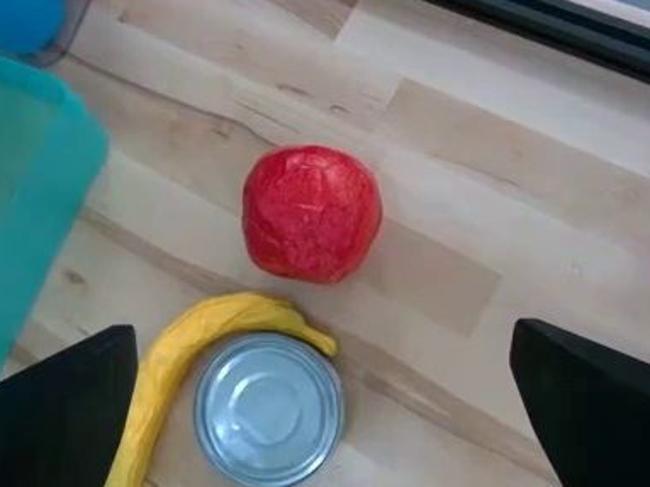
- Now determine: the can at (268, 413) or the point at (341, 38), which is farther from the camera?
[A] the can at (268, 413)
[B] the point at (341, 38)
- [B] the point at (341, 38)
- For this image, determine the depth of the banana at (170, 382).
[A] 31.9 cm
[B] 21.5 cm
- [A] 31.9 cm
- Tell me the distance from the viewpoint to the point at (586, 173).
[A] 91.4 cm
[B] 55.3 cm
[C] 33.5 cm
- [C] 33.5 cm
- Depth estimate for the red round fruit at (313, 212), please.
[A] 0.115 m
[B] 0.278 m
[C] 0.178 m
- [B] 0.278 m
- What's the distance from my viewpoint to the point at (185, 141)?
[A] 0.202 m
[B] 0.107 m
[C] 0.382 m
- [C] 0.382 m
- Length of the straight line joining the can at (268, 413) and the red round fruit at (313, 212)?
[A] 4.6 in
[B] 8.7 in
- [A] 4.6 in
